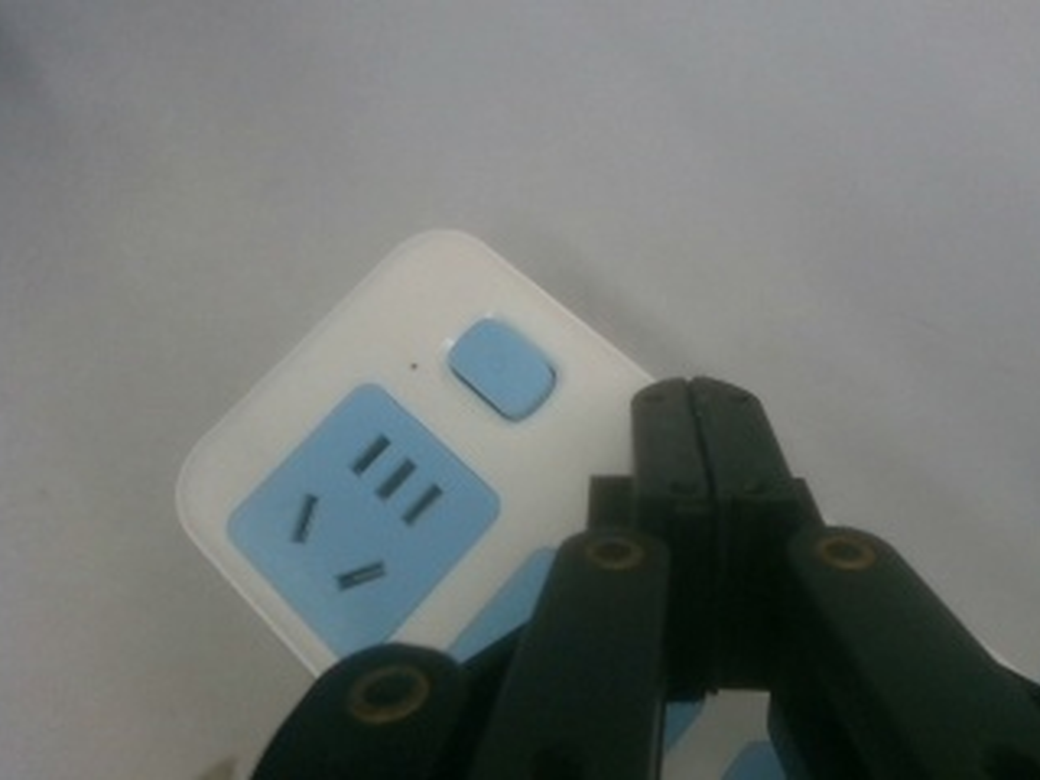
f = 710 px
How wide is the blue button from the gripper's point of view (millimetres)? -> 13 mm
